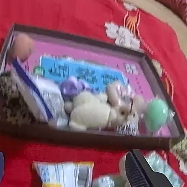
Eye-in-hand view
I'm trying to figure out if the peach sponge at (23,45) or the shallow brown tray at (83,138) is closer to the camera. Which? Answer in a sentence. Of the peach sponge at (23,45) and the shallow brown tray at (83,138), the shallower in depth is the shallow brown tray.
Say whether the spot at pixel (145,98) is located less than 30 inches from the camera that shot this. Yes.
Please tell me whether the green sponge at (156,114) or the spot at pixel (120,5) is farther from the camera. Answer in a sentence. Checking the green sponge at (156,114) against the spot at pixel (120,5), the farther from the camera turns out to be the spot at pixel (120,5).
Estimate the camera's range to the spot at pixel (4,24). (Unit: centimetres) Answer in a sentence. The distance between the lens and the spot at pixel (4,24) is 37.9 centimetres.
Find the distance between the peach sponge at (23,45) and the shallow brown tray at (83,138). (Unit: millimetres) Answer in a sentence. The segment joining the peach sponge at (23,45) and the shallow brown tray at (83,138) has a length of 178 millimetres.
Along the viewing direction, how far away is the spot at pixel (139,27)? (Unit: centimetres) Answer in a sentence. From the lens, the spot at pixel (139,27) is about 62.3 centimetres away.
